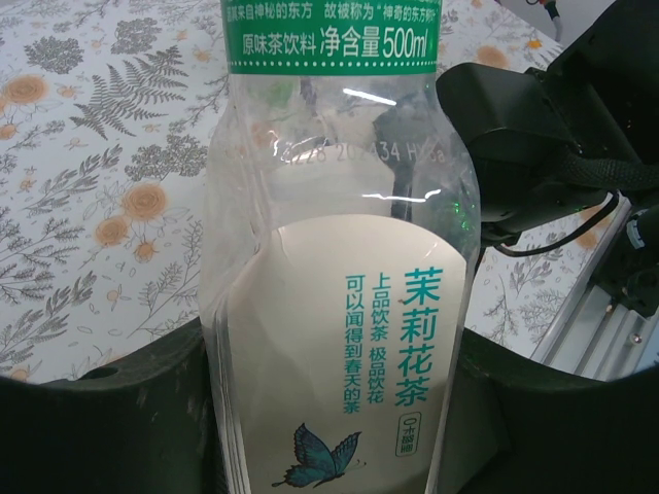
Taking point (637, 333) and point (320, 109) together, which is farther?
point (637, 333)

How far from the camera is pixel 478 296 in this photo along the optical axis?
0.409 meters

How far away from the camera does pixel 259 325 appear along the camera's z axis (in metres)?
0.071

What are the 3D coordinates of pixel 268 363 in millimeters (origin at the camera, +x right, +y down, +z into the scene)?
(-11, 21, 74)

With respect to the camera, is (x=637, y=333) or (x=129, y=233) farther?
(x=637, y=333)

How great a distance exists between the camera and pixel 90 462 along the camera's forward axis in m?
0.050

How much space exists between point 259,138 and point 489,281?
397mm

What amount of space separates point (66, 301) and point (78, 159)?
15.1cm

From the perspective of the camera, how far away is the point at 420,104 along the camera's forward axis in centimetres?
7.4

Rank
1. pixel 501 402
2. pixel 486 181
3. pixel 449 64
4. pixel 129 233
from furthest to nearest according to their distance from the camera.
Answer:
pixel 449 64 > pixel 129 233 > pixel 486 181 > pixel 501 402

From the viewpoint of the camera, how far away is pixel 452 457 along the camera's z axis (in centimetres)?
8.4

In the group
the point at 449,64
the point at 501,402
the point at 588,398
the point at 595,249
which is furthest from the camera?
the point at 449,64

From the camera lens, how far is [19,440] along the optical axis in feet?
0.131

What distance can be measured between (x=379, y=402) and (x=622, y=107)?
0.603 feet

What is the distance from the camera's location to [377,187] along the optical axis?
6.7cm

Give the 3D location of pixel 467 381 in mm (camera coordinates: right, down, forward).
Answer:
(27, 26, 77)

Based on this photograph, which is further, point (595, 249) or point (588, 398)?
point (595, 249)

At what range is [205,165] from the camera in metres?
0.425

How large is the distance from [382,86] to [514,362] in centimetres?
5.9

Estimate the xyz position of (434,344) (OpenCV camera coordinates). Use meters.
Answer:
(0.020, 0.018, 0.074)

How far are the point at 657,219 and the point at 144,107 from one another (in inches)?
22.75

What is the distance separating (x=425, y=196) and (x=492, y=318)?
1.222 ft

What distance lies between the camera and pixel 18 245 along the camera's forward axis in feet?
1.182
